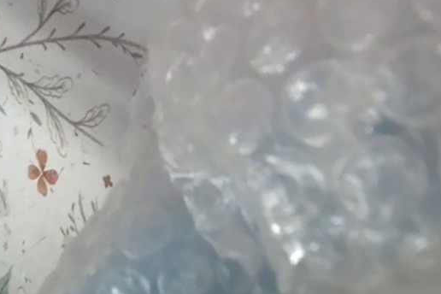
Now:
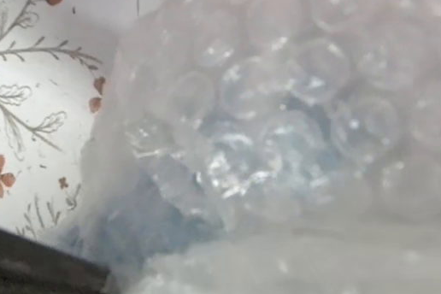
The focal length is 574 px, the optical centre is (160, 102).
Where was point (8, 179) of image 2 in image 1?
[52, 177]
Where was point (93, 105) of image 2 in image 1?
[136, 98]
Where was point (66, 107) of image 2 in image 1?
[109, 99]
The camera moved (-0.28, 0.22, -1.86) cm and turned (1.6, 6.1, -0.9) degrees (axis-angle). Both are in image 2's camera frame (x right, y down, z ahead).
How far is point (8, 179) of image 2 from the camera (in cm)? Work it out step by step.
Match in image 1: (52, 177)
Lens distortion: small, but non-square pixels can throw off triangulation
Estimated depth ≈ 20.8 cm
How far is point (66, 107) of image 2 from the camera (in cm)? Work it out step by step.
Match in image 1: (109, 99)
Lens distortion: small
With the camera's turn undone = (109, 99) rotated by (-1.6, -6.1, 0.9) degrees = (46, 114)
Disparity in x = 46 - 66 = -20 px
Pixels from centre = 46 - 160 = -114 px
Depth = (focal length * move right - pixels from centre * move ahead) / disparity = (574 * (-0.28) - (-114) * (-1.86)) / (-20) = (-160.72 - 212.04) / (-20) = -372.76 / (-20) = 18.6 cm
